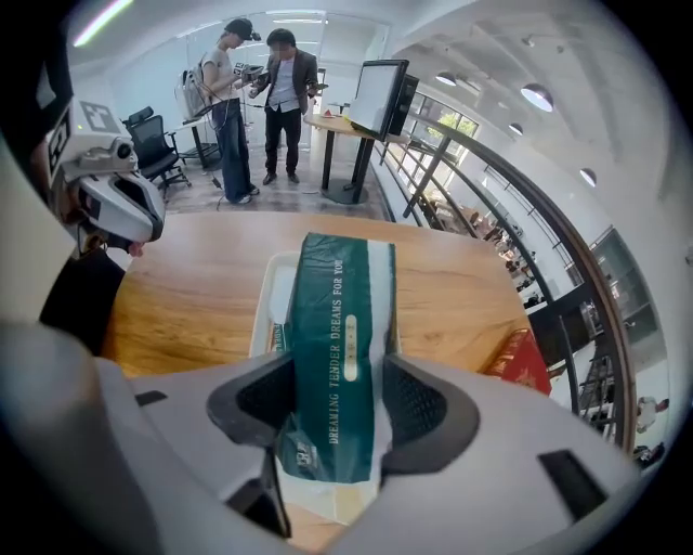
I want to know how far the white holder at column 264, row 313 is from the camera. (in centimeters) Roughly 13.0 centimeters.
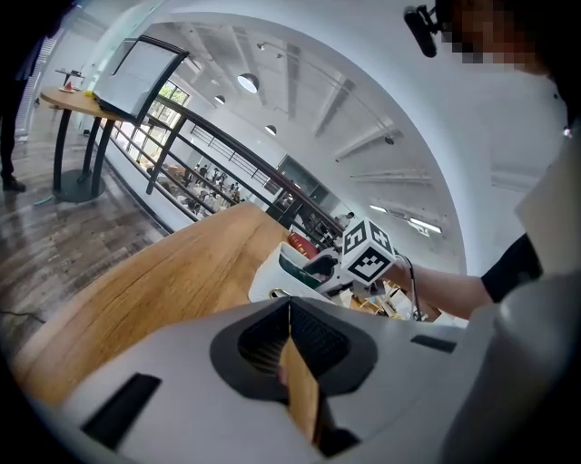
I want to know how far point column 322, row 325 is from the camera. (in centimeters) Roughly 6.7 centimeters.
